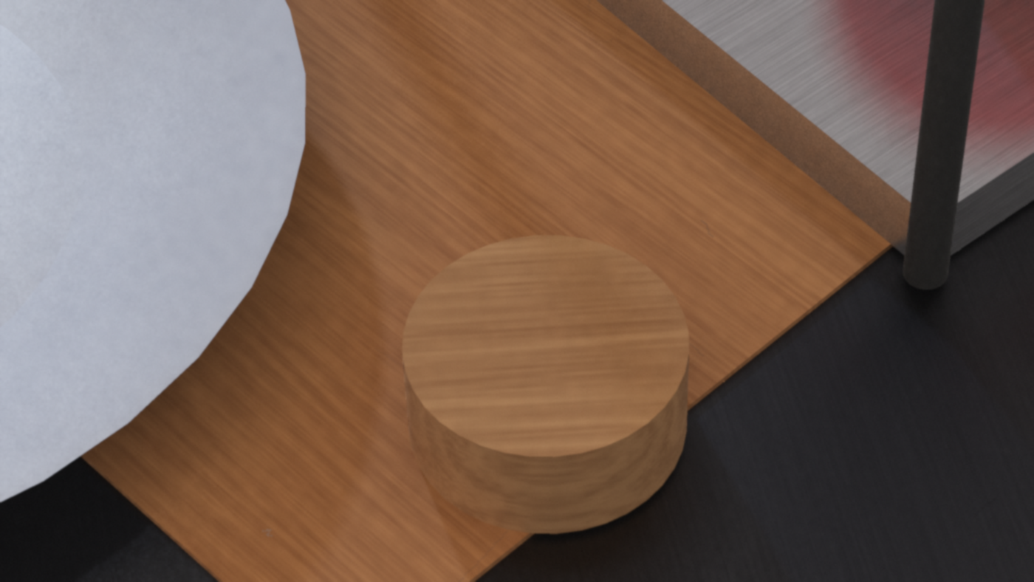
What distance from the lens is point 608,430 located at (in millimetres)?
490

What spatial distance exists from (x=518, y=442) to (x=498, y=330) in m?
0.024

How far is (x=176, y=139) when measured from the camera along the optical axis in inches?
21.65

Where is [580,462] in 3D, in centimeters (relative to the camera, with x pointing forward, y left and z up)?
(48.9, -1.1, -2.9)

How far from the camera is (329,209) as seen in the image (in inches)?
21.78

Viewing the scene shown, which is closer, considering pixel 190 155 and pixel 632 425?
pixel 632 425

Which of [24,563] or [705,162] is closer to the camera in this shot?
[24,563]

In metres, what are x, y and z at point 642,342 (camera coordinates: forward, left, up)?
(0.502, -0.021, -0.009)

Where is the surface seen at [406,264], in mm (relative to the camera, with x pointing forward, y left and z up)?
(544, 20, 5)

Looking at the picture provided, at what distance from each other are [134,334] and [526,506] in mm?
77

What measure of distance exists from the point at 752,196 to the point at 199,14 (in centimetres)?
11.2

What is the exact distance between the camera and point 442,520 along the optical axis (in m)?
0.505

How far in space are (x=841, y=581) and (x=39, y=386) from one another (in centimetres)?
14.3

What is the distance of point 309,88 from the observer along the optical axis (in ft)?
1.883

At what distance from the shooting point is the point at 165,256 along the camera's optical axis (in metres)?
0.529

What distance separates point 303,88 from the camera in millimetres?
546

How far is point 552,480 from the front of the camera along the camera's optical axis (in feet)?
1.613

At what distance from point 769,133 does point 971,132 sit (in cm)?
4.0

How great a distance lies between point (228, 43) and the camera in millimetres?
560

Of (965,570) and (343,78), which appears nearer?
(965,570)

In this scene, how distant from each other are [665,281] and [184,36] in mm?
106
